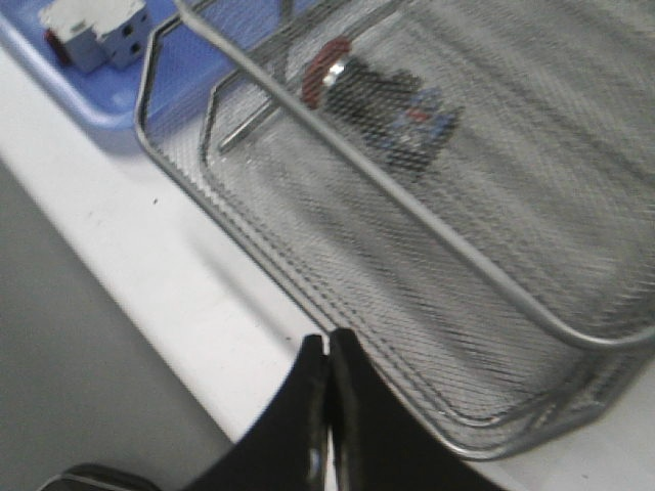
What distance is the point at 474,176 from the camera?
13.81 inches

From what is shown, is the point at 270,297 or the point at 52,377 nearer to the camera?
the point at 270,297

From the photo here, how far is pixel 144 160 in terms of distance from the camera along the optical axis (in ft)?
1.251

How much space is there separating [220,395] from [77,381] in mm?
910

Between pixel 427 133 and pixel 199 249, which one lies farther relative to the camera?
pixel 199 249

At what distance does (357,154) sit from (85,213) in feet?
0.831

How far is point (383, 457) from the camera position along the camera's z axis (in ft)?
0.216

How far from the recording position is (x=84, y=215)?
1.188 feet

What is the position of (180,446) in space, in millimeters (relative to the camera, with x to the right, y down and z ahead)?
(-281, 417, 995)

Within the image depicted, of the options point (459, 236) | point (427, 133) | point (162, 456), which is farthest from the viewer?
point (162, 456)

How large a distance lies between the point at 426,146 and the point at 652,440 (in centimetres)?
22.1

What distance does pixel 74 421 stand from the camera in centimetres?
103.0

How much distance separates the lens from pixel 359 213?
345 millimetres

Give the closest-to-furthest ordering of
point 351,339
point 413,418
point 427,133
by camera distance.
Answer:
point 413,418 → point 351,339 → point 427,133

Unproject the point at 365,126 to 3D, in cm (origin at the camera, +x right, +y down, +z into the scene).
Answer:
(1.9, -4.8, 22.7)

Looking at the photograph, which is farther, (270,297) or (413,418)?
(270,297)

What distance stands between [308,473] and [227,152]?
33.8cm

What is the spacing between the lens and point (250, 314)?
32.5 centimetres

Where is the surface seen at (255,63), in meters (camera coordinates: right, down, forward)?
(-0.029, -0.071, 0.212)

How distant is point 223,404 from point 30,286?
3.447ft

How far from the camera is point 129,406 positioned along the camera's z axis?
1.034m

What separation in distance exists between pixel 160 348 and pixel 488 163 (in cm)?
25.2

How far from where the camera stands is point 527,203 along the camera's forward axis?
340 millimetres
